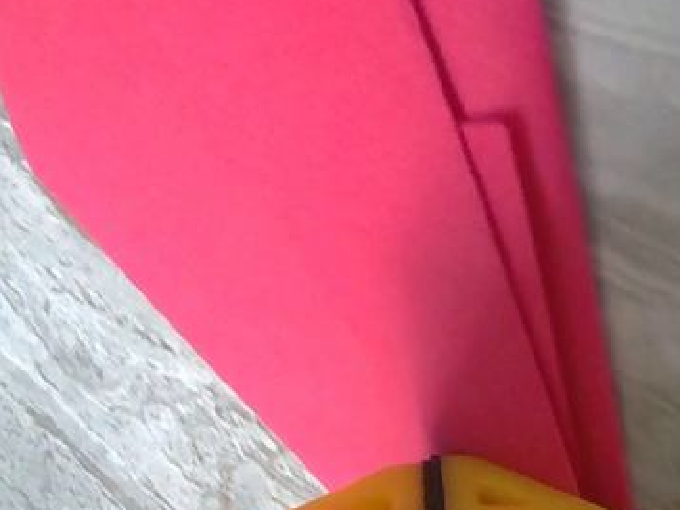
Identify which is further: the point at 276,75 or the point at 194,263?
the point at 194,263

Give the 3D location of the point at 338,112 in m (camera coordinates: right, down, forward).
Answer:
(0.000, -0.015, 0.081)

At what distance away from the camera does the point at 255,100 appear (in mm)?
88

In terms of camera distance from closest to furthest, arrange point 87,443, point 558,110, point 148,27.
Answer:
point 558,110, point 148,27, point 87,443

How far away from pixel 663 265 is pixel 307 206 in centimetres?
4.1

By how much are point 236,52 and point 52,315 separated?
7.7 cm

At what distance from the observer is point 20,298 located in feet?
0.487

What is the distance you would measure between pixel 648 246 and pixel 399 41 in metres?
0.031

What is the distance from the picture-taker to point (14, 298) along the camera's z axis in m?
0.150

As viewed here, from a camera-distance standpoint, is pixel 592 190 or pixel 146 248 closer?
pixel 592 190

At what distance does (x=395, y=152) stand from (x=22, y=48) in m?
0.067

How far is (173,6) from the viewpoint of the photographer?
90 mm

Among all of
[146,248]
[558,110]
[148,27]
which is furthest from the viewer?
[146,248]

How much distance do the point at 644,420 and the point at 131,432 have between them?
98mm

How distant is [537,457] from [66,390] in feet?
0.331

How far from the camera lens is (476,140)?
7.1 cm

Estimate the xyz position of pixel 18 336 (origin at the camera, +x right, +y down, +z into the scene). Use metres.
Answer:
(-0.062, 0.016, 0.155)

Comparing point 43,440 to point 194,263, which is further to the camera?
point 43,440

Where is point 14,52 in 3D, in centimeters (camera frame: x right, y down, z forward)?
(-4.8, -3.0, 11.6)

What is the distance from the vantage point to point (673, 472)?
74mm

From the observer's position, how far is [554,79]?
66 mm

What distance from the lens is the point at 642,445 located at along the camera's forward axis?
0.075 metres

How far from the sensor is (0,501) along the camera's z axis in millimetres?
197
